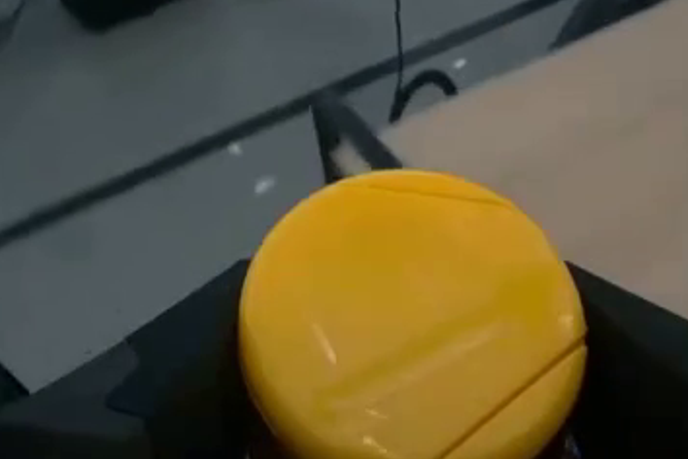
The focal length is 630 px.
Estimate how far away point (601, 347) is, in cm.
8.2
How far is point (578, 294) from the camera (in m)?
0.088
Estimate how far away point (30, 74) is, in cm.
207.0
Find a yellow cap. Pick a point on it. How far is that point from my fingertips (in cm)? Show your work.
Where the fingertips would meet: at (403, 291), depth ≈ 11.0 cm
Yellow cap: at (414, 329), depth ≈ 7.9 cm
Forward = object depth − fingertip depth = 7.9 − 11.0 = -3.1 cm
Right of the fingertips ≈ -0.1 cm
Down from the fingertips ≈ 0.0 cm
Distance = √(forward² + right² + down²) = √((-3.1)² + (-0.1)² + 0.0²) = 3.1 cm
